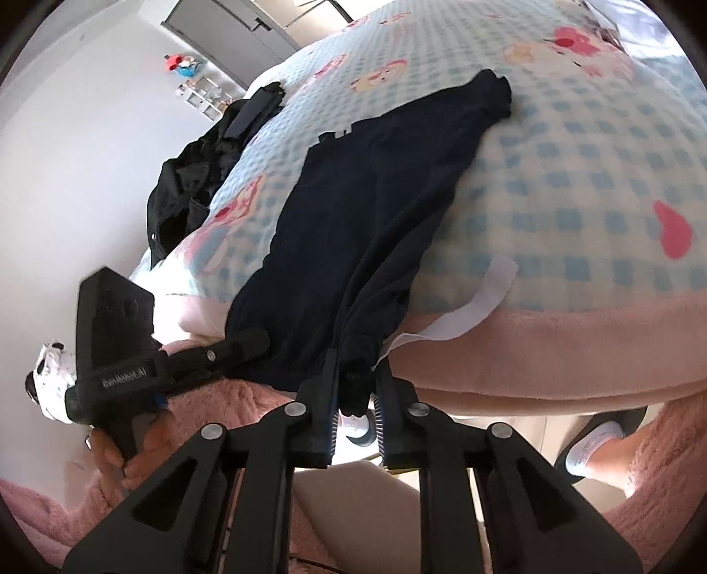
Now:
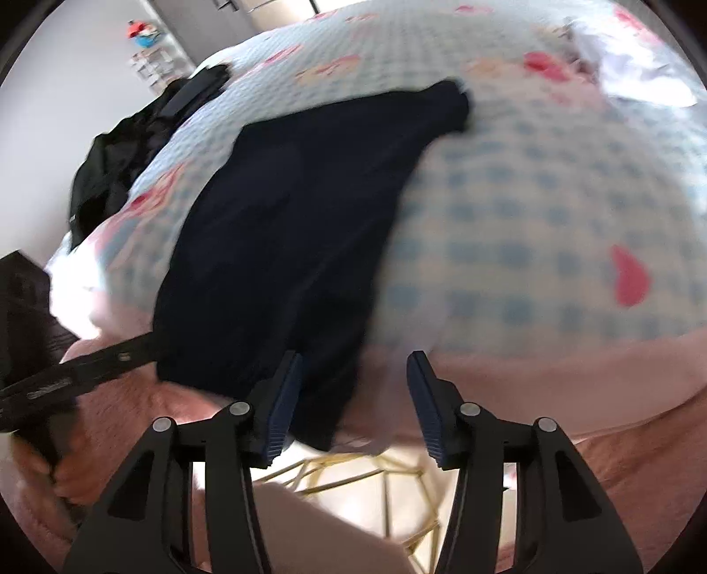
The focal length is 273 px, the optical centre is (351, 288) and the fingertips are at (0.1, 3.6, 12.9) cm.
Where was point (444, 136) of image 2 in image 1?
[495, 124]
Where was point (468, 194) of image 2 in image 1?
[523, 172]
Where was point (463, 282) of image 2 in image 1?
[526, 247]
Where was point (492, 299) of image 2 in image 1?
[552, 259]
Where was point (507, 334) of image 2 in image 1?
[569, 290]
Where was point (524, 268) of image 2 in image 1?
[577, 230]
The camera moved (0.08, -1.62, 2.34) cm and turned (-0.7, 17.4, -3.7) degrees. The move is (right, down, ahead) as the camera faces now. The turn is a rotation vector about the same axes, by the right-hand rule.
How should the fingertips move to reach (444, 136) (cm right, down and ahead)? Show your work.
Match in image 1: (495, 124)
Lens distortion: too large to triangulate
Estimated depth: about 17.3 cm
Right of the camera: about 7.0 cm
Down from the camera: about -11.4 cm
Offset = (right, down, depth) - fingertips = (7.0, -11.4, 17.3) - (0.1, 3.6, 12.9) = (6.9, -15.0, 4.4) cm
Between the fingers? no
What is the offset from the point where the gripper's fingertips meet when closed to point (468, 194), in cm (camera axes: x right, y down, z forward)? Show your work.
Match in image 1: (523, 172)
Lens distortion: too large to triangulate
Estimated depth: about 14.5 cm
Right of the camera: about 7.0 cm
Down from the camera: about -5.6 cm
Offset = (right, down, depth) - fingertips = (7.0, -5.6, 14.5) - (0.1, 3.6, 12.9) = (6.9, -9.2, 1.6) cm
Between the fingers? no
